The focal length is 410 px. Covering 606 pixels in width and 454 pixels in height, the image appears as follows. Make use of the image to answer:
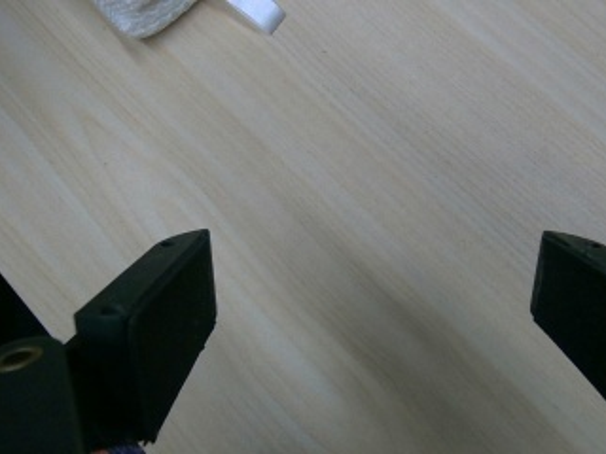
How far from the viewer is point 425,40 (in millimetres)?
149

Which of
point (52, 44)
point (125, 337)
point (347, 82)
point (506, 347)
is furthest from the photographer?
point (52, 44)

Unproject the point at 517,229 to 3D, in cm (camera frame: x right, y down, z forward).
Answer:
(7.4, 0.1, 13.6)

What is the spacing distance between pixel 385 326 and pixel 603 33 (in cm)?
13.0

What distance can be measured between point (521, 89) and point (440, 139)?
34mm

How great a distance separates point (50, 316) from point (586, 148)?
0.208m

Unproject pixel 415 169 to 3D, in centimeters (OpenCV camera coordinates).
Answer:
(4.1, -2.1, 14.5)

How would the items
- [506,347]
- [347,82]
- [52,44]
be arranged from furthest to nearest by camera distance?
[52,44], [347,82], [506,347]

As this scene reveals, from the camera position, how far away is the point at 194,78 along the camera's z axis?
0.545 ft

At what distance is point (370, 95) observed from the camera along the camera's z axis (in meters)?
0.151

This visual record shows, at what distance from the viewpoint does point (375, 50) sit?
6.01 inches

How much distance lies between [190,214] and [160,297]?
0.090m

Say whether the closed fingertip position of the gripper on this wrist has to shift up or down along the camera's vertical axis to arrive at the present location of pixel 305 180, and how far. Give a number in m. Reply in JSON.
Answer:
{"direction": "up", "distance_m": 0.024}

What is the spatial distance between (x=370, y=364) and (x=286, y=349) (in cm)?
3.0

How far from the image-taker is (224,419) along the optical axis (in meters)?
0.149

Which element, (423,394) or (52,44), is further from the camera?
(52,44)

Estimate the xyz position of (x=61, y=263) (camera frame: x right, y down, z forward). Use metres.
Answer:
(-0.094, 0.014, 0.169)

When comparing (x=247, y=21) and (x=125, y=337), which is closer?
(x=125, y=337)

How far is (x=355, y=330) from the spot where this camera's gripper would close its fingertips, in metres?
0.044

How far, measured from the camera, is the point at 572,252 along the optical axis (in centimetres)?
7.9

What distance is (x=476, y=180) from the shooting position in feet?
0.460

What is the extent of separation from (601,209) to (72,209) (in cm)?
19.6

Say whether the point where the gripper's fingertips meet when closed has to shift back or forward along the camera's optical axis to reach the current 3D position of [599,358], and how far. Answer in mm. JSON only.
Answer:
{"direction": "back", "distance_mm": 38}

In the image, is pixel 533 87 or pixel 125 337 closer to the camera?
pixel 125 337

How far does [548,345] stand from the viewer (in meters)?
0.130

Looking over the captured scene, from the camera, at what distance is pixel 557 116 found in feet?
0.449

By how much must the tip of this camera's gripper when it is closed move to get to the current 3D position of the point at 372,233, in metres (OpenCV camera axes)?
(0.006, -0.004, 0.035)
